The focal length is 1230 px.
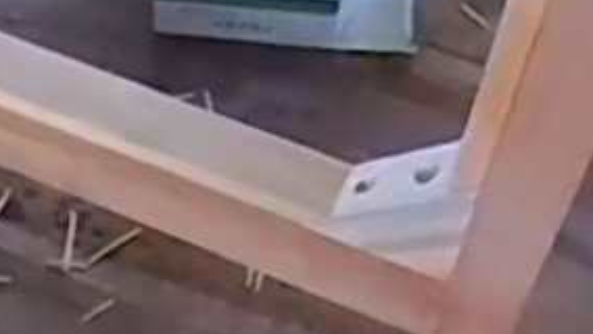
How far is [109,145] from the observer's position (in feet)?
1.84

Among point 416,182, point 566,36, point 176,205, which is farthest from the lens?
point 176,205

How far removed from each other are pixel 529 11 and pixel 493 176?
0.09 metres

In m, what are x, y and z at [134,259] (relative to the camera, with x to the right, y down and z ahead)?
(-0.093, 0.054, 0.705)

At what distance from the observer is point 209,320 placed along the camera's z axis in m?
0.70

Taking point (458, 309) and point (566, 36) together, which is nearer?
point (566, 36)

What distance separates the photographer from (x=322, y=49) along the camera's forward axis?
0.78 m

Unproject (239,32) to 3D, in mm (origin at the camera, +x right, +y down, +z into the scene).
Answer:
(-36, -84, 766)

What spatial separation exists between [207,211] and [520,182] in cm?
15.7

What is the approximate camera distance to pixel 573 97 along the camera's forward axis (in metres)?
0.43

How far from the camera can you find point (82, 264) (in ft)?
2.31

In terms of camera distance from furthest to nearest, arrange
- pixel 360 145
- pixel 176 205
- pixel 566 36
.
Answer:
pixel 360 145 > pixel 176 205 > pixel 566 36

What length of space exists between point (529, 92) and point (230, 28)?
0.35 meters

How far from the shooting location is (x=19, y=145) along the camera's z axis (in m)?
0.58

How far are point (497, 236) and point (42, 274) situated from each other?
30.5 cm

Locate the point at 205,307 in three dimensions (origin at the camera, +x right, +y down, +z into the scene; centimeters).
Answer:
(-5.2, 8.0, 69.8)

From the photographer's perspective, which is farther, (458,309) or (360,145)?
(360,145)

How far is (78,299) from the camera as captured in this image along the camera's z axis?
2.279ft

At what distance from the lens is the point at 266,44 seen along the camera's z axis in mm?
780

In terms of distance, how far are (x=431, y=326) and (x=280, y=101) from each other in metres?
0.23

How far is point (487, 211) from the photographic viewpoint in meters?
0.49

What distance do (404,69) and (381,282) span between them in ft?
0.80

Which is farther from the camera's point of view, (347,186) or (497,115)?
(347,186)
